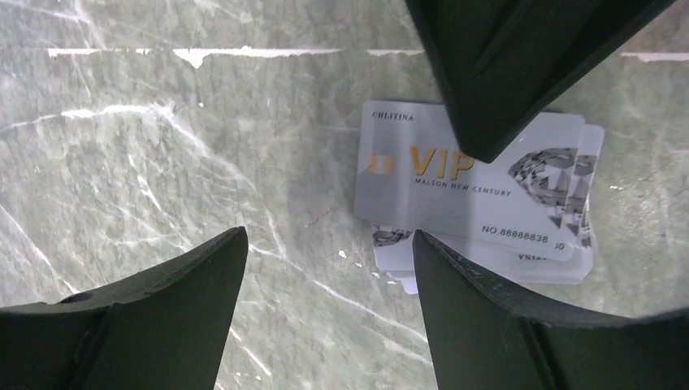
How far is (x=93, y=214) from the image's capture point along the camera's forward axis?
0.832ft

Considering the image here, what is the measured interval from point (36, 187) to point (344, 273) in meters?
0.257

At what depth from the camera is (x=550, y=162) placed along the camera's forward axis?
0.134 meters

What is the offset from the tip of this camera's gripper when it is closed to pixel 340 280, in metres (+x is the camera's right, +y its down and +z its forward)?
(0.005, 0.028, 0.041)

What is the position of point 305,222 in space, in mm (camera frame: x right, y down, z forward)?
(-21, 14, 191)

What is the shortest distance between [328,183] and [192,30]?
113 mm

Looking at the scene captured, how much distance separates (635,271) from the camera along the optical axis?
140mm

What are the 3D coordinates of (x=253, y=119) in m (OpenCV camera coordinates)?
(-0.048, -0.042, 0.189)

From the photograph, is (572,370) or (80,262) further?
(80,262)

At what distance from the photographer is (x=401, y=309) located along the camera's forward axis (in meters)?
0.181

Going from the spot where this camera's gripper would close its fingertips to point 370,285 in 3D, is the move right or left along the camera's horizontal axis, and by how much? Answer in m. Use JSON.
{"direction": "right", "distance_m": 0.020}

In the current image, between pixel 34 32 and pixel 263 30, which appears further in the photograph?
pixel 34 32

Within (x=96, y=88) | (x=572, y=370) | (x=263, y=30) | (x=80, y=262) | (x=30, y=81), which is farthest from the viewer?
(x=80, y=262)

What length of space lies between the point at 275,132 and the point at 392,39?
0.074m

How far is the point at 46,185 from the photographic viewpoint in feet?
0.873

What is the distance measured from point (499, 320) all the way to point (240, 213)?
16.4 centimetres

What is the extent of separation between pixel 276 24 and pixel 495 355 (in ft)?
0.554

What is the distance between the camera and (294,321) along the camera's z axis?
0.681 feet

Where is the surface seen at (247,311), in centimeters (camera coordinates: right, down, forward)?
(-6.0, 7.2, 22.0)

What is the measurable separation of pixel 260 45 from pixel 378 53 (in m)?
0.063

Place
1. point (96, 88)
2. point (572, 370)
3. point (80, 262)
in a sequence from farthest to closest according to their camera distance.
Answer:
point (80, 262) > point (96, 88) > point (572, 370)

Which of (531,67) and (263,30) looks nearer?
(531,67)

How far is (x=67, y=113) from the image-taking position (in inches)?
9.49

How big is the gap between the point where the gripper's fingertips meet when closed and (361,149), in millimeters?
43

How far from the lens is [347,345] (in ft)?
0.650

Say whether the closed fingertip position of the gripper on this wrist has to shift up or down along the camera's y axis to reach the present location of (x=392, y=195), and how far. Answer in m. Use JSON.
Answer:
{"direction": "up", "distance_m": 0.018}

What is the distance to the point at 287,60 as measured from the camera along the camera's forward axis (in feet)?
0.575
